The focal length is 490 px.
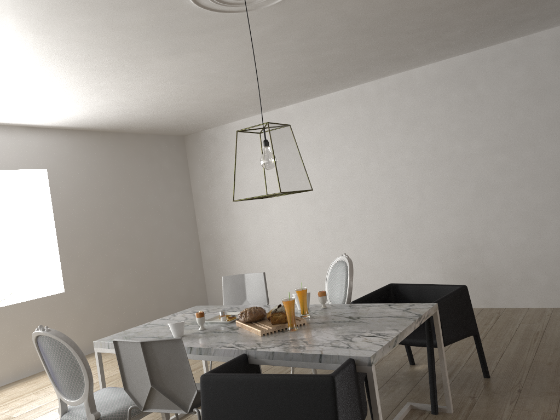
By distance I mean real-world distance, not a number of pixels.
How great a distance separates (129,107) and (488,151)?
11.1 ft

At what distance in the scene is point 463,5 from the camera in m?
3.27

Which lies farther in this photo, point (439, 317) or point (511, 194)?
point (511, 194)

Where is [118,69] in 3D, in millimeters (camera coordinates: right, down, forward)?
(-1174, -1023, 3529)

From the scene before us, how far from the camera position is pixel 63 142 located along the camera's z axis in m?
5.12

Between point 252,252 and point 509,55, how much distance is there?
3525 millimetres

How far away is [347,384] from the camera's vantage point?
178 centimetres

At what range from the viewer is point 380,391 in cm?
298

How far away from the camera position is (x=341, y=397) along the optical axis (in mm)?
1710

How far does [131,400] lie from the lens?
2.35 meters

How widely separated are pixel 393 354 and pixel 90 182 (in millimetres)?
3651

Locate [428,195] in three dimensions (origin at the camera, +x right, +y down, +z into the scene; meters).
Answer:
(1.46, -0.15, 4.78)

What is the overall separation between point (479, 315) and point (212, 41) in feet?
10.6

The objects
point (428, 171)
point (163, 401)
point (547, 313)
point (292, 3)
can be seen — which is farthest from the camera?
point (428, 171)

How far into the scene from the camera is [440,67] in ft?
15.2

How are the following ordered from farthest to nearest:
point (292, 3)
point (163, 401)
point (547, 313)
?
point (547, 313)
point (292, 3)
point (163, 401)

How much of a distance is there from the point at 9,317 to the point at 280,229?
294 cm

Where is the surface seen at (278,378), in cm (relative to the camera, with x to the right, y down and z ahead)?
(-1, 61, 177)

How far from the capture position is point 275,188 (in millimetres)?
5810

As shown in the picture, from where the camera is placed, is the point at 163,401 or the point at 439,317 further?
the point at 439,317

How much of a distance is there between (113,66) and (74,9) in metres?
0.95

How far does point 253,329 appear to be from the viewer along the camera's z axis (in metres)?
2.49

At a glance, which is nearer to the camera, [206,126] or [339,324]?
[339,324]
